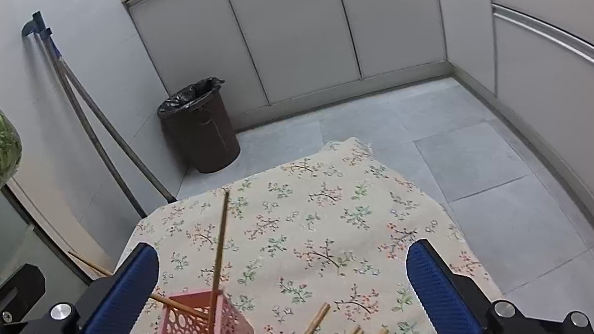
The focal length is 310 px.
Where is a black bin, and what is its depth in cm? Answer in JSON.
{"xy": [201, 124], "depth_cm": 109.5}
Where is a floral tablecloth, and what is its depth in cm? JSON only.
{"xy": [329, 225], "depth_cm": 45.9}
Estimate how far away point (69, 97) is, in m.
0.602
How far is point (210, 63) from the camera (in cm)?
121.0
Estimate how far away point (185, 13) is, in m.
1.081
